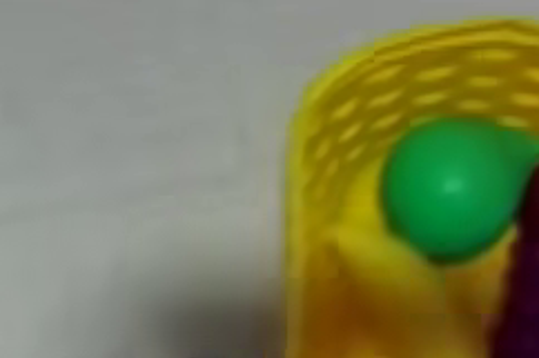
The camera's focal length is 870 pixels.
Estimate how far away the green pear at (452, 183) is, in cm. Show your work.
True size ≈ 6.8 cm
Edge pixels: (420, 254), (483, 119)
Apparent size = √((483 − 420)² + (254 − 119)²) = 149 px
Distance from the camera = focal length × true size / apparent size = 870 × 6.8 / 149 = 39.7 cm
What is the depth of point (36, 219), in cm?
44.3
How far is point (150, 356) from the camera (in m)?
0.41
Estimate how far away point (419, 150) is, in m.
0.37
